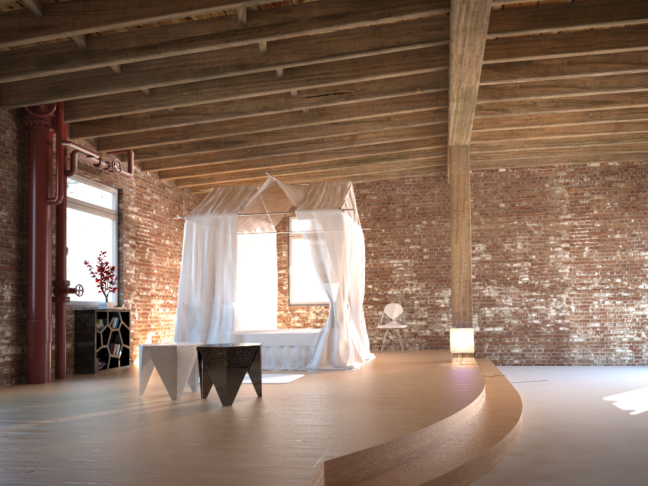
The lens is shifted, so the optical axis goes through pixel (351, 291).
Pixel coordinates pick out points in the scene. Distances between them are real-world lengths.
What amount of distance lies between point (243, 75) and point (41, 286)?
3.33 m

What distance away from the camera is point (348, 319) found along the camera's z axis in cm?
905

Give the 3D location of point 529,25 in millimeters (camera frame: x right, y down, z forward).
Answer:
(1674, -2513, 5280)

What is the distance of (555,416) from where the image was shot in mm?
5483

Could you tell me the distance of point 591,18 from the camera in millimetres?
5190

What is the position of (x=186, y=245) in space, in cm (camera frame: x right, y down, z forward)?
(-226, -63, 764)

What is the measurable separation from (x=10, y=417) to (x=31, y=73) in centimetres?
338

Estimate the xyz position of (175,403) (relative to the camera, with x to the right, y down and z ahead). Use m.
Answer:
(-1.51, 0.96, 4.79)

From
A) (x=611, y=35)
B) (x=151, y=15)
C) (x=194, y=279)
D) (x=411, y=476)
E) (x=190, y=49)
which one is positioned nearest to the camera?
(x=411, y=476)

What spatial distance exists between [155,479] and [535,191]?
30.6 ft

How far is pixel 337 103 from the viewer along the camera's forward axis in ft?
22.3

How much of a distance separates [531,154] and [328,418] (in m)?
7.44

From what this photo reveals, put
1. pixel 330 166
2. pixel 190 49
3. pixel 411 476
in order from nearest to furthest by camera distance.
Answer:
pixel 411 476
pixel 190 49
pixel 330 166

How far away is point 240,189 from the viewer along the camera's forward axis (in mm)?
8445

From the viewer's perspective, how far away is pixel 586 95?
7.42m

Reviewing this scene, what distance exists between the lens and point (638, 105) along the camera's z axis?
7330mm

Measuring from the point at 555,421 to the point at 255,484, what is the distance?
3659 mm

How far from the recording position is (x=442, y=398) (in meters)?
4.78

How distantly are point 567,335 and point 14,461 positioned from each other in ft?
30.3

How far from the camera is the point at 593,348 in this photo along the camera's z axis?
10.1 metres

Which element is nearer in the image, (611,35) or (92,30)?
(92,30)

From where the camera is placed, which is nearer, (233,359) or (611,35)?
(233,359)

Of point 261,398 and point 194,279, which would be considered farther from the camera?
point 194,279
